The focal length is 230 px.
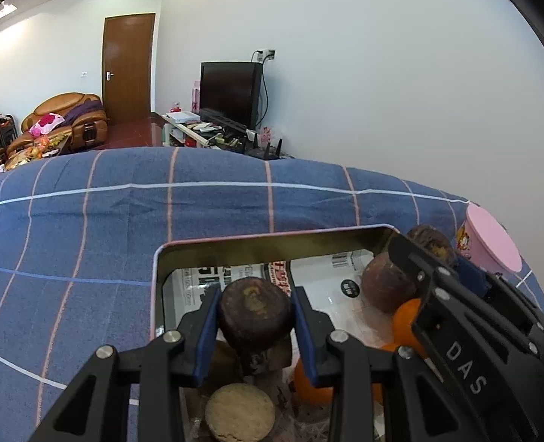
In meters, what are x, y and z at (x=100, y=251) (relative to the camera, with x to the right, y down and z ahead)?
(-0.149, 0.025, 0.159)

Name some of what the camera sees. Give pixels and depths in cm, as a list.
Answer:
- dark brown round fruit (255, 315): 9.5 cm
- TV (230, 94): 140.7 cm
- metal tin tray (262, 241): 15.9 cm
- blue checked cloth (93, 241): 16.0 cm

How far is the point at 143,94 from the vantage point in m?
3.131

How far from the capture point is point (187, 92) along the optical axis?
2.219 m

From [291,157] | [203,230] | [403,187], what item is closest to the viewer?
[203,230]

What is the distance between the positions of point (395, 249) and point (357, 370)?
8.7 cm

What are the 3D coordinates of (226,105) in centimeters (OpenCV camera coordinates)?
(-31.4, -83.3, 148.1)

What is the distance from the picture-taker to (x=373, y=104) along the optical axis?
2.881 feet

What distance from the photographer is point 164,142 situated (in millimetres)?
2120

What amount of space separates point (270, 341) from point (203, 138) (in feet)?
4.955

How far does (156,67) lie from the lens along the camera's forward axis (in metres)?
2.892

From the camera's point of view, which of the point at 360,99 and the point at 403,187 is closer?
the point at 403,187

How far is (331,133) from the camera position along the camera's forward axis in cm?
110.5

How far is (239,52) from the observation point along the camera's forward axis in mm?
1412

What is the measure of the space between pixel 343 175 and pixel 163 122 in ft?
11.892

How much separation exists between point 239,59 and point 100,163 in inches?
68.01

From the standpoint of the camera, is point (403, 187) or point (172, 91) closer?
point (403, 187)

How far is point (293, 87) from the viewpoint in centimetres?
118.2
